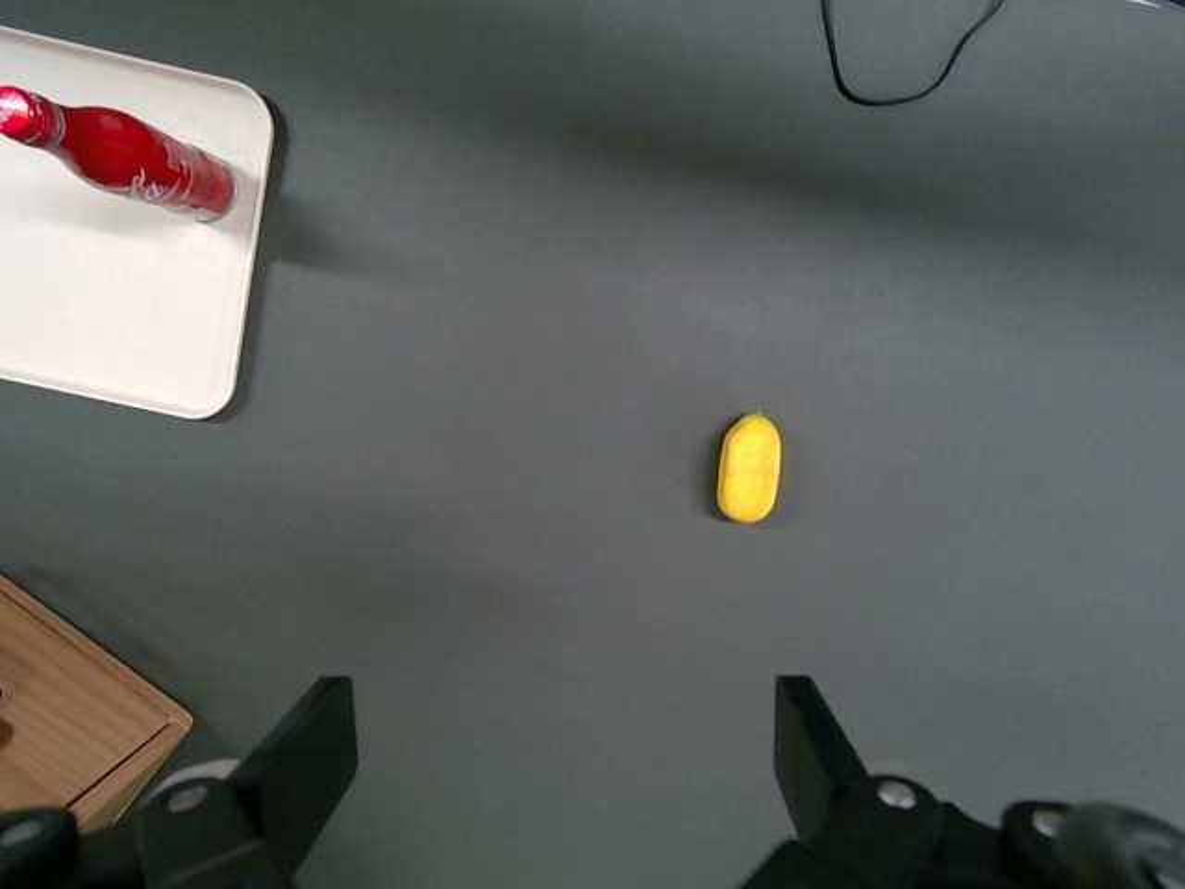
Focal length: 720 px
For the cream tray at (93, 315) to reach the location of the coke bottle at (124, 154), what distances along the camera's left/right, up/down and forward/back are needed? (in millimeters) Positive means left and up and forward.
[-112, 78, -128]
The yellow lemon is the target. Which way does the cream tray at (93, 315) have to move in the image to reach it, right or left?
right
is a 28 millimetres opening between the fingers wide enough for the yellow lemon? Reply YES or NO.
NO.
